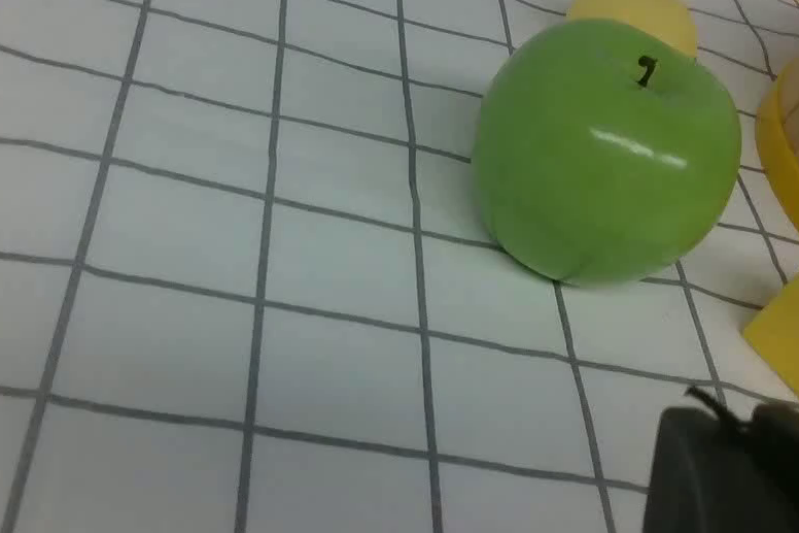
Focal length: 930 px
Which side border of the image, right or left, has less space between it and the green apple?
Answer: right
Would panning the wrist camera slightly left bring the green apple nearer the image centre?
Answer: no
